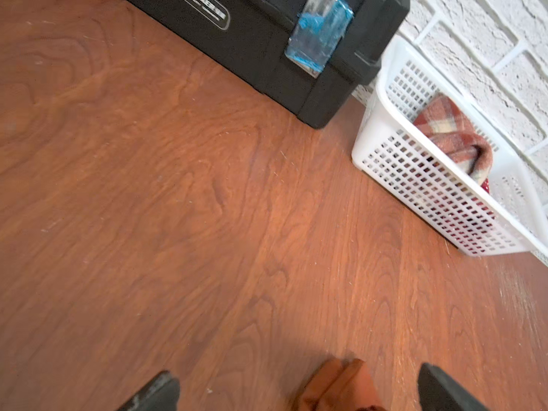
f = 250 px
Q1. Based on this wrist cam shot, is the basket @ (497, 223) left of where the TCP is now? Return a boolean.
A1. false

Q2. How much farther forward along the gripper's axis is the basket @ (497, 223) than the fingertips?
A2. Ignoring sideways offset, the basket @ (497, 223) is ahead of the fingertips along the gripper's axis by 25.9 centimetres.

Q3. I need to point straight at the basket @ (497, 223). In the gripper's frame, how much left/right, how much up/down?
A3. Aligning the claw with the basket @ (497, 223) in the end effector's frame takes 27.4 centimetres to the right and 6.3 centimetres down.

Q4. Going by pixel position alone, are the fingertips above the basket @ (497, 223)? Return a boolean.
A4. False.

